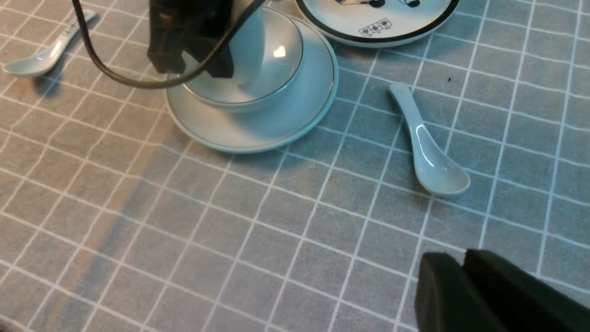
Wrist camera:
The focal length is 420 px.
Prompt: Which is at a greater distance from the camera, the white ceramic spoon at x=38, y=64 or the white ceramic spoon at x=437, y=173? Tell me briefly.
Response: Looks like the white ceramic spoon at x=38, y=64.

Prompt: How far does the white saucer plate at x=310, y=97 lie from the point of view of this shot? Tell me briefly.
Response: The camera is 42.6 cm from the white saucer plate at x=310, y=97.

